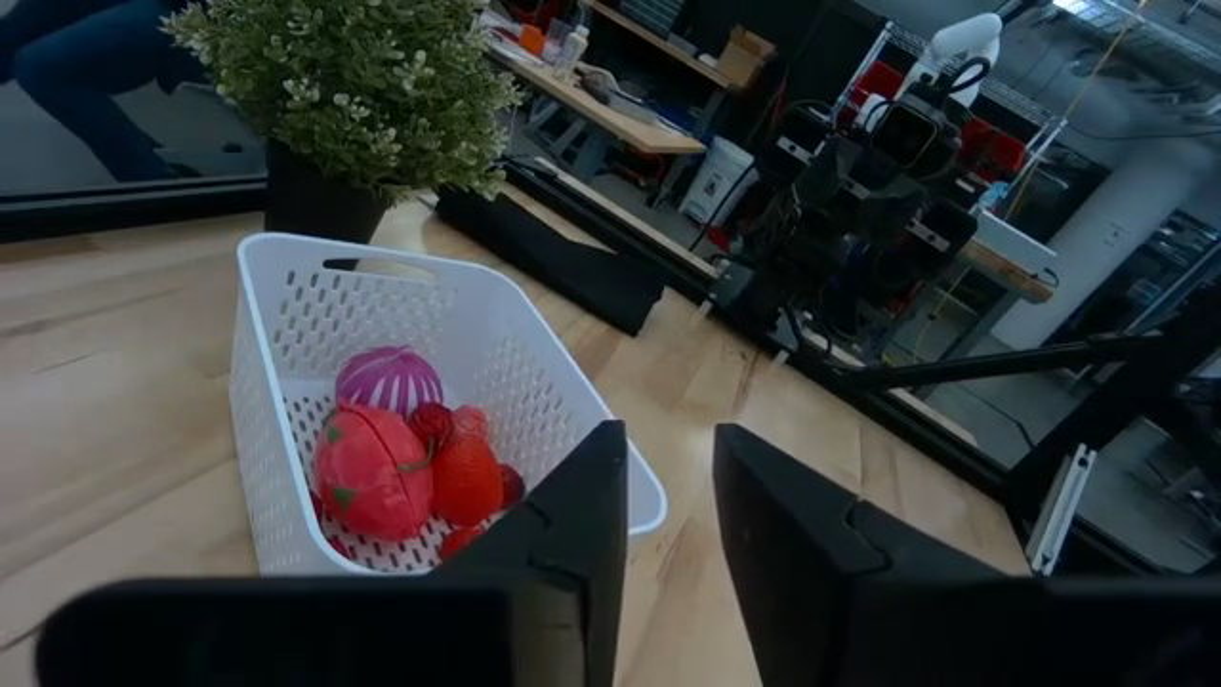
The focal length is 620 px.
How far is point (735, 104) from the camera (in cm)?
434.1
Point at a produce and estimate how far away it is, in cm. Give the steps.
Position in the image: (371, 464)
Endpoints: (361, 533), (387, 411)
Size in the image = √((387 − 361)² + (533 − 411)²) = 125 px
Real size ≈ 5.2 cm
Depth = focal length × real size / size in the image = 620 × 5.2 / 125 = 25.8 cm
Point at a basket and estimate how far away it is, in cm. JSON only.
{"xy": [443, 306], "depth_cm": 35.9}
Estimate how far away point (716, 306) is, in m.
0.75
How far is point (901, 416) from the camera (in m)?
0.73
